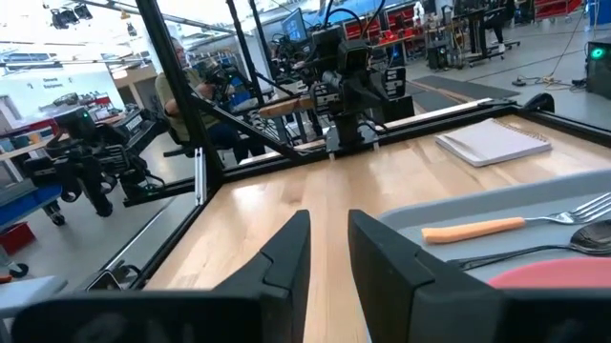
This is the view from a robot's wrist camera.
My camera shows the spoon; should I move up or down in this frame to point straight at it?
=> down
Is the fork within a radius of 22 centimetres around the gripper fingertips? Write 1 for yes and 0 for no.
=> 0
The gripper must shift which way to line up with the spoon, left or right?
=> right
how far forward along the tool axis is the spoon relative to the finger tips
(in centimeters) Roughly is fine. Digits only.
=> 16
